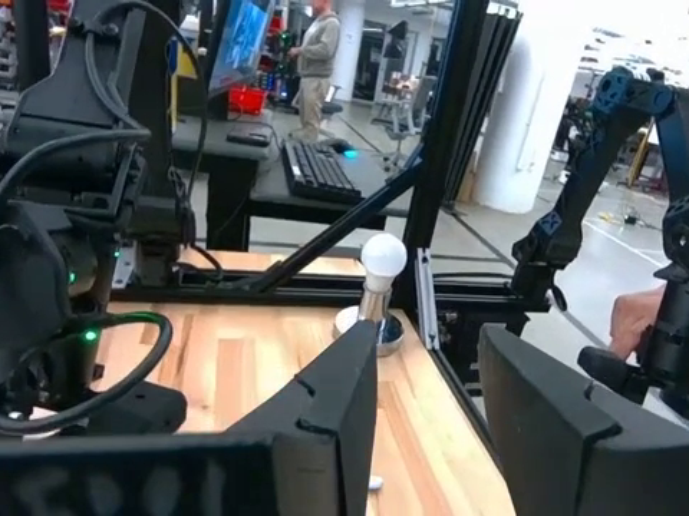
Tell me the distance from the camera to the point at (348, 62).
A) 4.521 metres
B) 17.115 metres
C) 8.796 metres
A
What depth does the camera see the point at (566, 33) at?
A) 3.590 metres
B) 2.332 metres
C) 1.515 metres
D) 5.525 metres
A
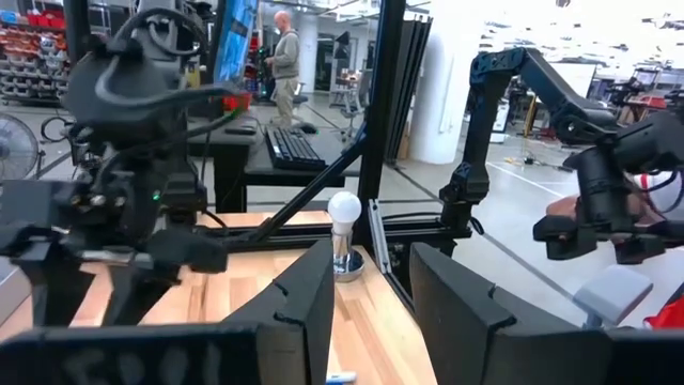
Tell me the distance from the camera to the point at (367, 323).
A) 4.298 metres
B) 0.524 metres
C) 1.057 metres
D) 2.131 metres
B
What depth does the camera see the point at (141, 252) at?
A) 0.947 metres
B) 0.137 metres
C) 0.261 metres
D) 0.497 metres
C
